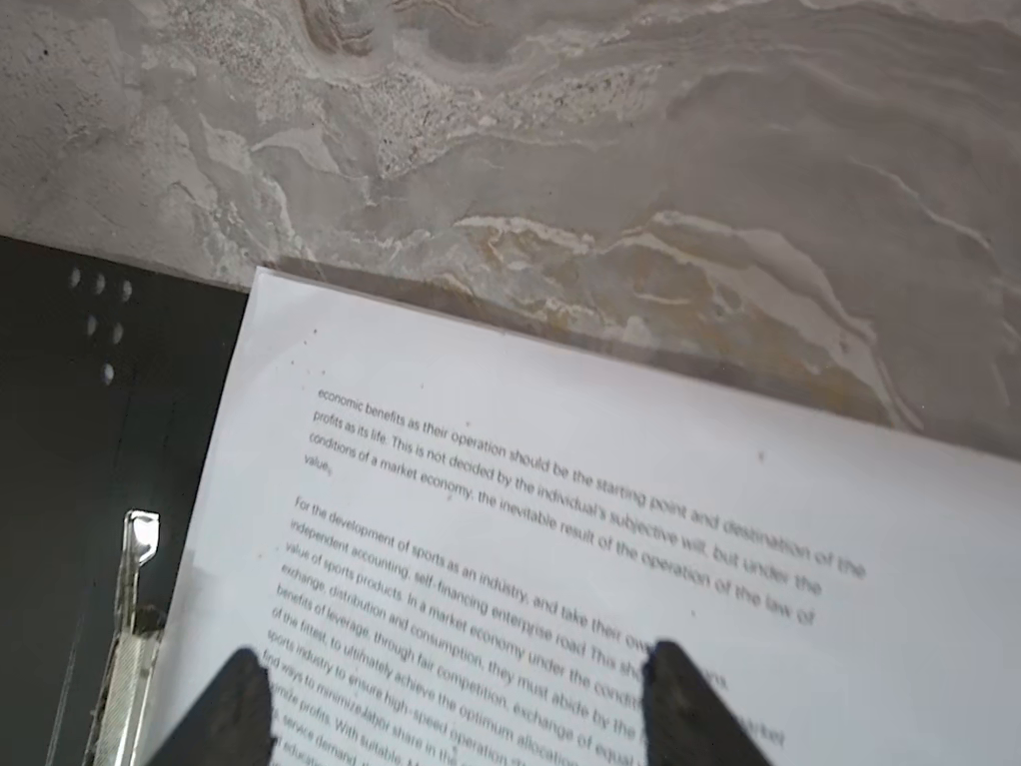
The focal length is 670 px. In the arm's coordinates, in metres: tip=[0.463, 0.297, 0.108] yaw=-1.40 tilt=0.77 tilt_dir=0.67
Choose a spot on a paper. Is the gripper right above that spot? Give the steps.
Paper: pixel (488, 507)
Going straight down, the gripper lands at: (583, 573)
Error right in the image ~ -0.026 m
Error up in the image ~ 0.015 m
Image right, in the arm's axes = (cos(yaw), sin(yaw)) = (cos(-1.40), sin(-1.40)) = (0.170, -0.985)
Image up, in the arm's axes = (-sin(yaw), cos(yaw)) = (0.985, 0.170)
Move = error right * image right + error up * image up = -0.026 * (0.170, -0.985) + 0.015 * (0.985, 0.170) = (0.010, 0.028) m
New position = tip + move = (0.463, 0.297) + (0.010, 0.028) = (0.473, 0.325) m
Length of the move = sqrt(0.010**2 + 0.028**2) = 0.030 m
Lined up (within 0.02 m)? 0.030 >= 0.02, so no
